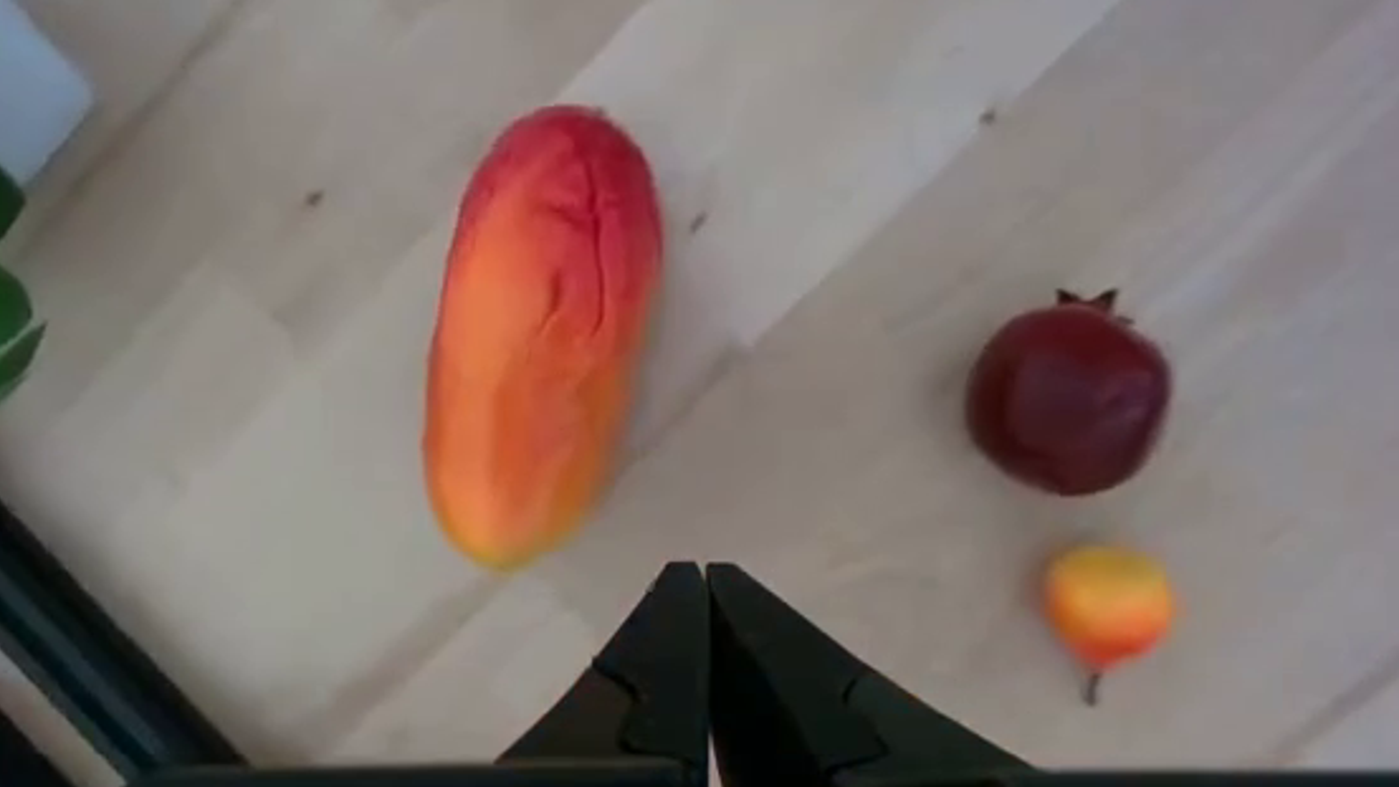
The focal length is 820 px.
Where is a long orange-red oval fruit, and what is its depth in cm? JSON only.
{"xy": [540, 327], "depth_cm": 19.3}
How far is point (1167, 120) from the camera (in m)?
0.225
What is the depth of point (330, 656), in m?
0.267
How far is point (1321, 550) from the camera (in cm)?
23.4
